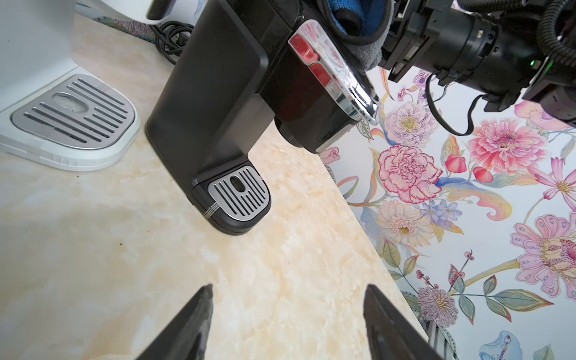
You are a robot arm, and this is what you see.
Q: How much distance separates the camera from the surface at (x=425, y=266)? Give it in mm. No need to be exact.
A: I'd estimate 570 millimetres.
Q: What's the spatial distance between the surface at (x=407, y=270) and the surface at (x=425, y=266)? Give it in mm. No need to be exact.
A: Close to 45 millimetres.
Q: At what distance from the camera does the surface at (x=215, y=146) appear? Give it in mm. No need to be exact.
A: It's roughly 254 millimetres from the lens.
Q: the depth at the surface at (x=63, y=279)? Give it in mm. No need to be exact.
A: Maybe 177 millimetres.
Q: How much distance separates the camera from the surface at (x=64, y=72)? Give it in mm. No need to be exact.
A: 240 millimetres from the camera.
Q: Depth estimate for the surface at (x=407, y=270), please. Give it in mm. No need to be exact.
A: I'd say 596 millimetres.
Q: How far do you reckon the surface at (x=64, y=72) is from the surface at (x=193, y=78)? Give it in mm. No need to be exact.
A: Around 141 millimetres, point to point.
